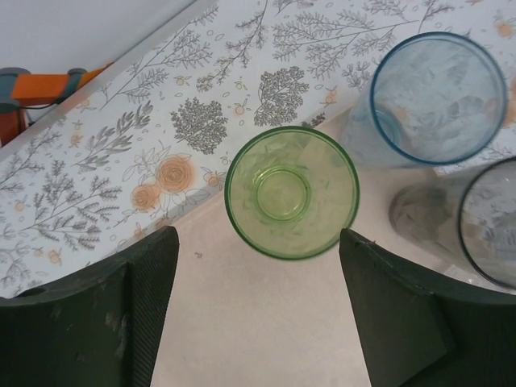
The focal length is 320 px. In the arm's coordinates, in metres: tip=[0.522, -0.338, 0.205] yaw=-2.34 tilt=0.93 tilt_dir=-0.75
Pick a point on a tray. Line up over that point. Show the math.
Tray: at (258, 322)
Spot straight below the gripper: (263, 223)
Error right in the image ≈ -0.005 m
Error up in the image ≈ -0.105 m
Image right, in the arm's axes = (cos(yaw), sin(yaw)) = (cos(-2.34), sin(-2.34)) = (-0.696, -0.718)
Image up, in the arm's axes = (-sin(yaw), cos(yaw)) = (0.718, -0.696)
Move = error right × image right + error up × image up = -0.005 × (-0.696, -0.718) + (-0.105) × (0.718, -0.696) = (-0.072, 0.077) m
Goal = tip + move = (0.522, -0.338) + (-0.072, 0.077) = (0.450, -0.261) m
Length of the move = √((-0.072)² + 0.077²) = 0.105 m
Lined up to begin with (within 0.02 m)? 0.105 ≥ 0.02, so no
